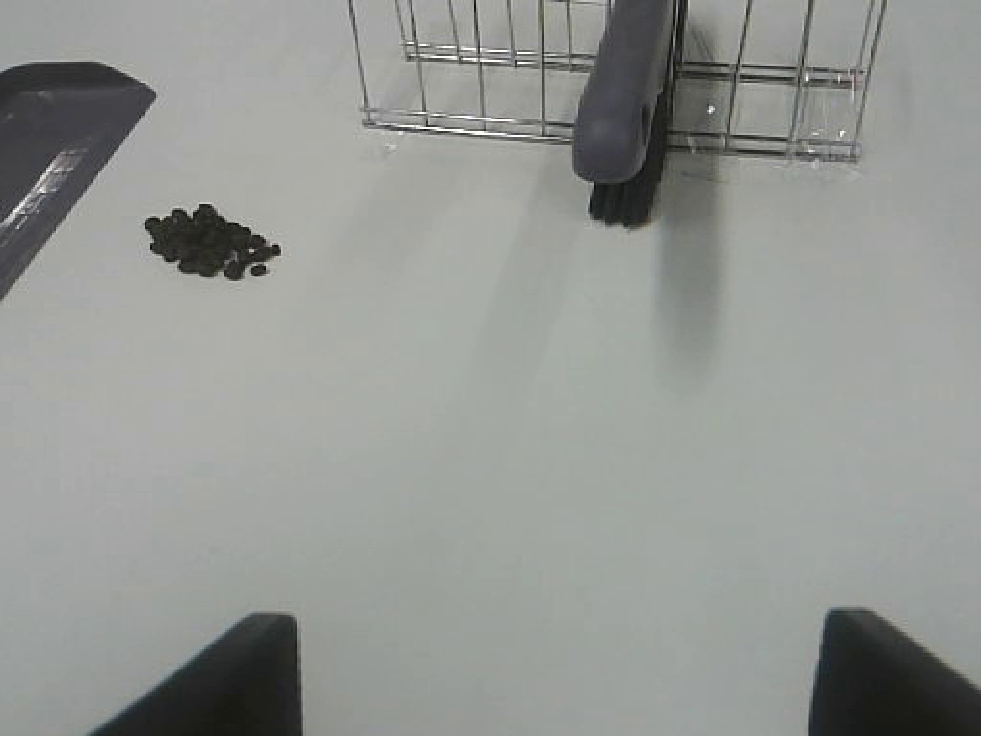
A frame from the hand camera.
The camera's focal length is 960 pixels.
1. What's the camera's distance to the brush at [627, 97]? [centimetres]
Approx. 36.3 centimetres
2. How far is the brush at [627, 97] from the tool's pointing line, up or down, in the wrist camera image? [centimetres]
Up by 5.9 centimetres
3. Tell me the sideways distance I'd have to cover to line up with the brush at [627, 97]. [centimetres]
Right by 3.3 centimetres
